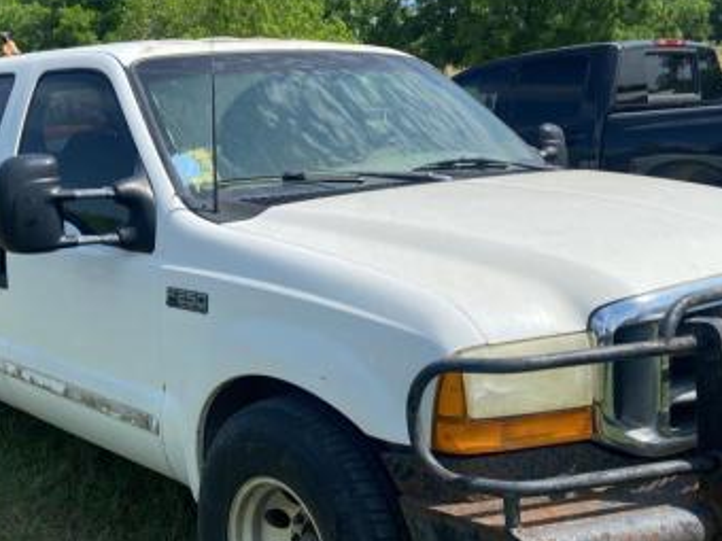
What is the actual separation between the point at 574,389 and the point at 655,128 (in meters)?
6.29

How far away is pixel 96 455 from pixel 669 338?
11.4ft

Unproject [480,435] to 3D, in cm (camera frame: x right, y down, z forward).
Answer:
(29, 40, 268)

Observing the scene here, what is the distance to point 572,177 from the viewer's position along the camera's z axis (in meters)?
4.11

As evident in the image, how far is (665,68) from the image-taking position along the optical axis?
10.1 m

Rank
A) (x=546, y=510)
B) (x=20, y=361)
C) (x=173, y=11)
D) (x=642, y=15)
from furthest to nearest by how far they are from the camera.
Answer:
(x=642, y=15) → (x=173, y=11) → (x=20, y=361) → (x=546, y=510)

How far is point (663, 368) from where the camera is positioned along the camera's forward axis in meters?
2.76

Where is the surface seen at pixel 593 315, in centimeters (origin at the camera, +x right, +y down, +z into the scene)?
(56, 11, 271)

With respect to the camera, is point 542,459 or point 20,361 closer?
point 542,459

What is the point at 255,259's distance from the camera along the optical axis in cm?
318

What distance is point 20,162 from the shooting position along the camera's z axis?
10.7ft

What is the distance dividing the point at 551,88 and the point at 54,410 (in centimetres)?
656

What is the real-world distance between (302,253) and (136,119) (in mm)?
1029

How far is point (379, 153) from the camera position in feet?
13.3

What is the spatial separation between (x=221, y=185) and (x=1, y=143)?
4.41ft

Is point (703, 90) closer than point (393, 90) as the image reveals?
No

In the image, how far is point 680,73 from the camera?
10300mm

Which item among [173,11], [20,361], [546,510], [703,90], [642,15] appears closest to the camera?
[546,510]

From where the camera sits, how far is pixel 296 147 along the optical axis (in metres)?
3.90

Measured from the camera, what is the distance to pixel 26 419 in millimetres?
6068

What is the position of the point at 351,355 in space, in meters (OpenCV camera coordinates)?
(-0.02, 0.22, 2.82)

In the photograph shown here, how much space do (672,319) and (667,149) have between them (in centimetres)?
608
